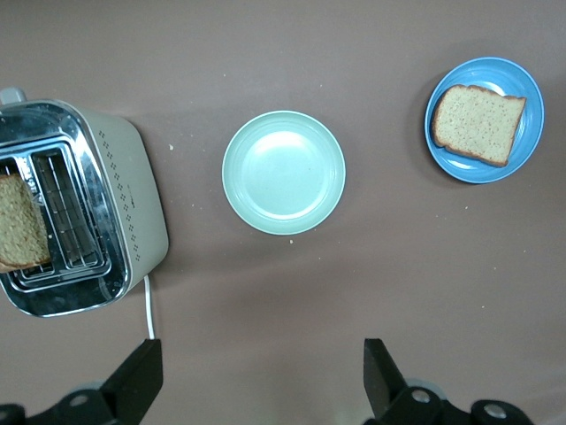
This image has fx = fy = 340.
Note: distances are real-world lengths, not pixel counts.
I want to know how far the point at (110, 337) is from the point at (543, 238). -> 80.0 centimetres.
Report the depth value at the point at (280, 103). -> 55.9 centimetres.
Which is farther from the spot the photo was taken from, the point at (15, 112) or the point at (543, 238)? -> The point at (543, 238).
